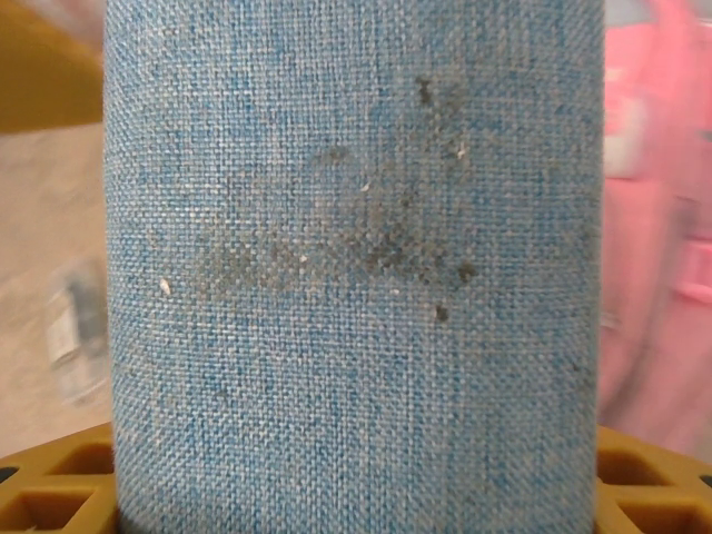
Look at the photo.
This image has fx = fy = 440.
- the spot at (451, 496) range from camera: 4.9 cm
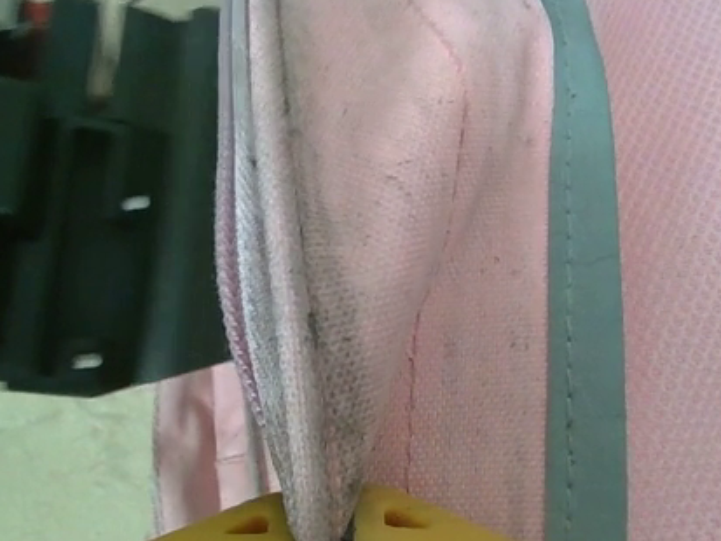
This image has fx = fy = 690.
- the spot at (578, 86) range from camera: 15.7 cm
